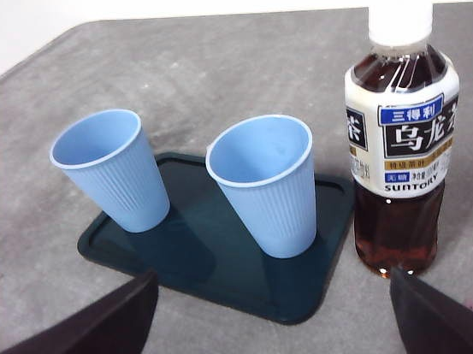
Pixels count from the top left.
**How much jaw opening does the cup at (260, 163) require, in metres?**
Maybe 0.072 metres.

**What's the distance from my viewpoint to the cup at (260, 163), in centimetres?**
I'd estimate 33.6 centimetres.

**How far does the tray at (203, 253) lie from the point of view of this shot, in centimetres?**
Roughly 36.5 centimetres.

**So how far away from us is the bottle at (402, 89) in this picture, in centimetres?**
19.7 centimetres.

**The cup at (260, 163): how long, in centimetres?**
around 11.6 centimetres

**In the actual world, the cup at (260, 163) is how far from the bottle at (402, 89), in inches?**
It comes to 6.4 inches.

